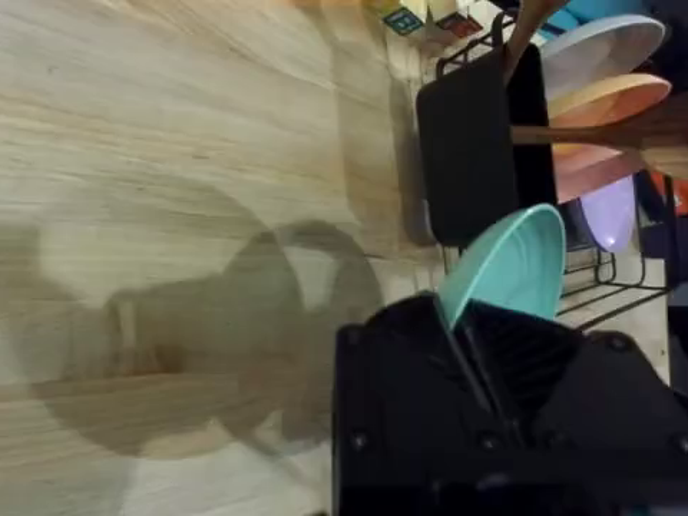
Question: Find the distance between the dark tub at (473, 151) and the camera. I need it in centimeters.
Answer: About 41.7 centimeters

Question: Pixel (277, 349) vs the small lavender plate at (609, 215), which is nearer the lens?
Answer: Pixel (277, 349)

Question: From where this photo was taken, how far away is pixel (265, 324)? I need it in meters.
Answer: About 0.385 meters

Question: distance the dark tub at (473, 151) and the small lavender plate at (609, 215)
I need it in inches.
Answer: About 16.3 inches

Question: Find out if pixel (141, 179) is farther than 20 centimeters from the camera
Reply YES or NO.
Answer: YES

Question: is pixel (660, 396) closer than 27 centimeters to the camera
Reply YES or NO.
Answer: YES

